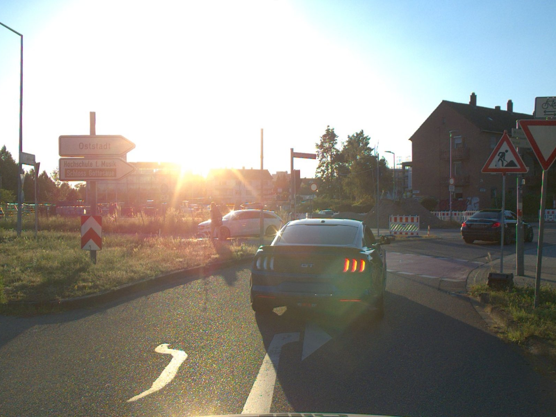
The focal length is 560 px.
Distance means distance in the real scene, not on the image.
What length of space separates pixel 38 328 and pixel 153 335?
1649 mm

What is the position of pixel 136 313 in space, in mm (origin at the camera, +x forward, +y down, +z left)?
(8700, 1562, 2204)

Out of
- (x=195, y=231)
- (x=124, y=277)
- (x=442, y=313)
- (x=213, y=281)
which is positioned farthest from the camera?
(x=195, y=231)

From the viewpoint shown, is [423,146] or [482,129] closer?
[482,129]

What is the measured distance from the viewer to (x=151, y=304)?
9.51 m

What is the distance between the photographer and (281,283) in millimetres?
7164

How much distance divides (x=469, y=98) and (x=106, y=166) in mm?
62515

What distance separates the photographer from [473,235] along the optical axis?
76.6 feet

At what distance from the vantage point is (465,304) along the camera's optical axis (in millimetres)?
9839

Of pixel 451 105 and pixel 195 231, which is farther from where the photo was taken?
pixel 451 105

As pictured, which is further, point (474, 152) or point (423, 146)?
point (423, 146)

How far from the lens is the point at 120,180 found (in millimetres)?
12658

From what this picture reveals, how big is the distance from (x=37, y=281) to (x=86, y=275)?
0.97 m

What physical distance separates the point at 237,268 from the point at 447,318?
25.1 feet

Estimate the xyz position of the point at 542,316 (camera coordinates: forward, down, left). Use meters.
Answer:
(8.03, 1.47, -3.77)

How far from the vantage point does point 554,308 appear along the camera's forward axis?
8.74m

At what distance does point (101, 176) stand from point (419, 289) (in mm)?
7322

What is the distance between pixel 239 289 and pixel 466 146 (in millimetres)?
55946

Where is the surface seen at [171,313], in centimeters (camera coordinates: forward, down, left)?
(859, 153, 164)

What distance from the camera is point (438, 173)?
65.7m

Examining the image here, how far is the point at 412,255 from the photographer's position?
64.4ft

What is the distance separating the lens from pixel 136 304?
9.34m

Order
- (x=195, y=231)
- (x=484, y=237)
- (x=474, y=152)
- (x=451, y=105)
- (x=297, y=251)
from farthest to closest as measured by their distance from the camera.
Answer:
(x=451, y=105) → (x=474, y=152) → (x=195, y=231) → (x=484, y=237) → (x=297, y=251)
